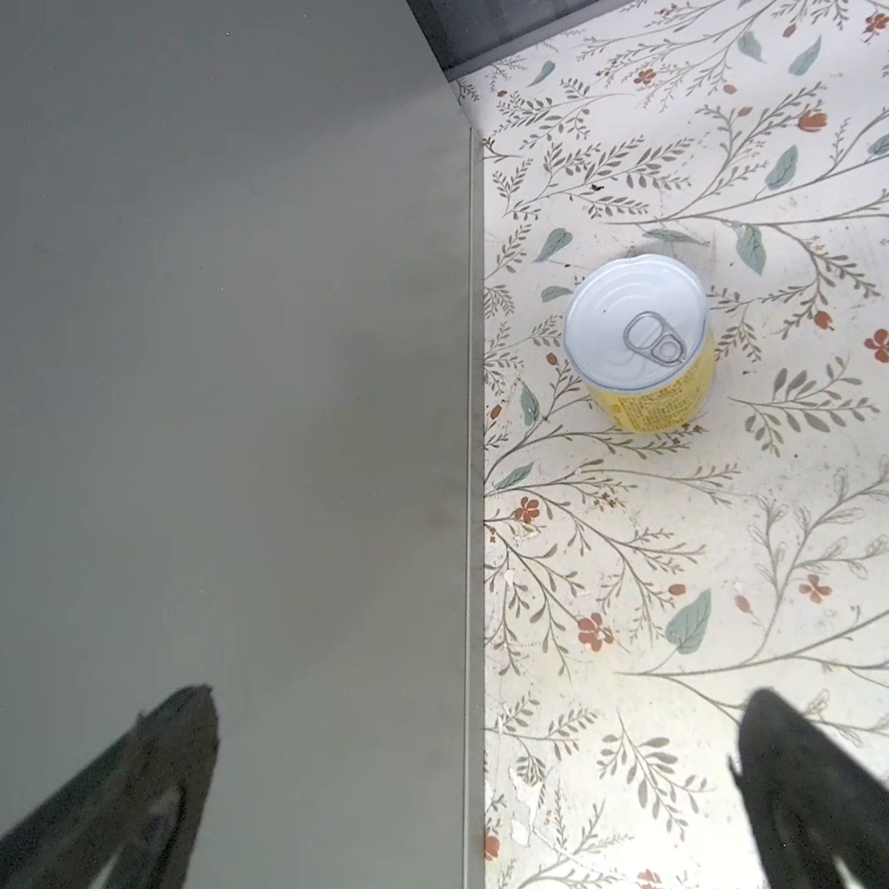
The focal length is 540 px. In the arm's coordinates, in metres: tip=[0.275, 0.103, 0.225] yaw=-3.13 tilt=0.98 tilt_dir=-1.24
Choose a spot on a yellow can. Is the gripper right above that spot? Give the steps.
Yellow can: at (642, 345)
Going straight down, the gripper lands at: (650, 694)
Error right in the image ≈ 0.027 m
Error up in the image ≈ 0.152 m
Image right, in the arm's axes = (cos(yaw), sin(yaw)) = (cos(-3.13), sin(-3.13)) = (-1.000, -0.012)
Image up, in the arm's axes = (-sin(yaw), cos(yaw)) = (0.012, -1.000)
Move = error right × image right + error up × image up = 0.027 × (-1.000, -0.012) + 0.152 × (0.012, -1.000) = (-0.025, -0.152) m
New position = tip + move = (0.275, 0.103) + (-0.025, -0.152) = (0.250, -0.049) m
Distance to move = √((-0.025)² + (-0.152)²) = 0.154 m
Lined up (within 0.02 m)? 0.154 ≥ 0.02, so no
